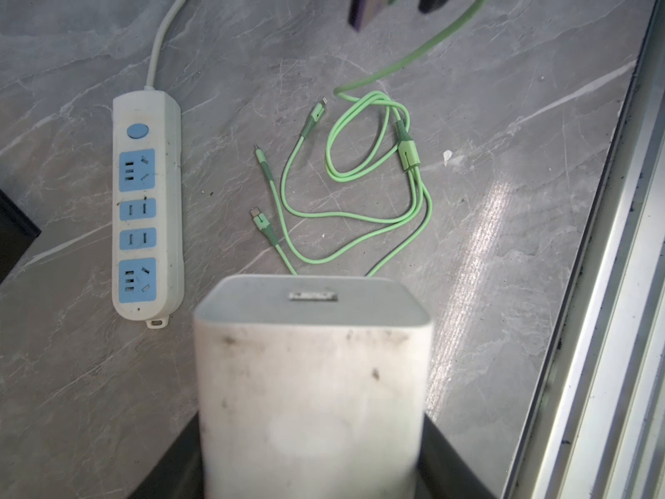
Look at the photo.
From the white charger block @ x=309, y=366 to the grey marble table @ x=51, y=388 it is 33.6 centimetres.
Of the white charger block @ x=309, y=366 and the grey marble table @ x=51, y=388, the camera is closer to the white charger block.
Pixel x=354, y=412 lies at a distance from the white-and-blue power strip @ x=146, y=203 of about 24.4 centimetres.
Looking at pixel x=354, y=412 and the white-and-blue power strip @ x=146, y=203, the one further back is the white-and-blue power strip @ x=146, y=203.
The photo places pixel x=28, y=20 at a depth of 27.9 centimetres.
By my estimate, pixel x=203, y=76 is 26.7 centimetres from the camera.
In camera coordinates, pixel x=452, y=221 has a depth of 25.1 centimetres.
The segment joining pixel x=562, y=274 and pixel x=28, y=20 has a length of 58.6 centimetres.
